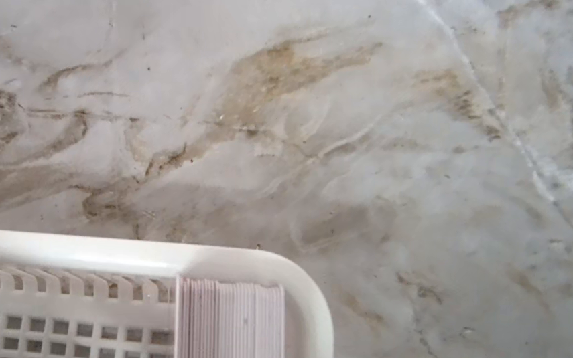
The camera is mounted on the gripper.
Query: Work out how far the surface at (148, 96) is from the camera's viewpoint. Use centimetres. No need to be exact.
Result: 18cm
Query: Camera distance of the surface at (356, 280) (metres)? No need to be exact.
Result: 0.17m
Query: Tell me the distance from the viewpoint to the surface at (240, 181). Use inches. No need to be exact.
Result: 7in
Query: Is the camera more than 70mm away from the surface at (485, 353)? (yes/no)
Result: Yes
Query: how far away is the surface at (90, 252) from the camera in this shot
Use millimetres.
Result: 121mm
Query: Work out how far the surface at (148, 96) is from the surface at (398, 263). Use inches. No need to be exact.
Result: 4in
